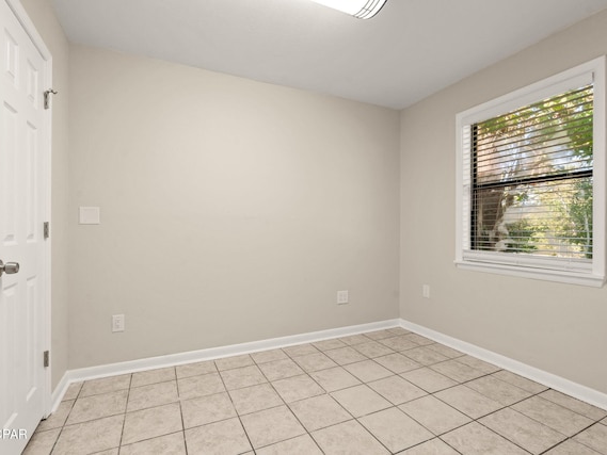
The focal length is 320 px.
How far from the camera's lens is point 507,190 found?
267cm

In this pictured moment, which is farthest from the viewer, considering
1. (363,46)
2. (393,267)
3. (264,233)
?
(393,267)

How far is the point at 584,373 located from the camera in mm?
2123

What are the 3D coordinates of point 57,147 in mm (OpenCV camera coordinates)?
(-1550, -502, 1949)

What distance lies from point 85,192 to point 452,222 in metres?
3.08

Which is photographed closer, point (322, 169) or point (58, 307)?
point (58, 307)

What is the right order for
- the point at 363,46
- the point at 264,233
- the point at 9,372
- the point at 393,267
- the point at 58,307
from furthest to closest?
the point at 393,267 → the point at 264,233 → the point at 363,46 → the point at 58,307 → the point at 9,372

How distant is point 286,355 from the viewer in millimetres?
2792

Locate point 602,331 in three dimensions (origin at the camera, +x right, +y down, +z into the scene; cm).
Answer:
(183, 64, 205)

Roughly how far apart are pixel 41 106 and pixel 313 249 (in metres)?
2.30

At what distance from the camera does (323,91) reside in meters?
3.15

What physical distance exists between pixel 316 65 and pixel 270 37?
0.52 metres

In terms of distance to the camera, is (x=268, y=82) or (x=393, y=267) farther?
(x=393, y=267)

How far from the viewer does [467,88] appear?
2905 millimetres

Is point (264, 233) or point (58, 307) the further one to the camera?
point (264, 233)

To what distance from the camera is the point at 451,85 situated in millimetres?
3057

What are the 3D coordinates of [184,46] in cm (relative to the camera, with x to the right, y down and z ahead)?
(-88, -133, 232)

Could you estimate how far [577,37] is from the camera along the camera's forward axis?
2160mm

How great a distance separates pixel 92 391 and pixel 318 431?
60.7 inches

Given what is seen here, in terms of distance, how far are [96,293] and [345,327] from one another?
7.44 feet

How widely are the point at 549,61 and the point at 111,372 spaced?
152 inches

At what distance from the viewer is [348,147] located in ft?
11.0

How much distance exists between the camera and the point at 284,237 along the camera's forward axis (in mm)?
3012
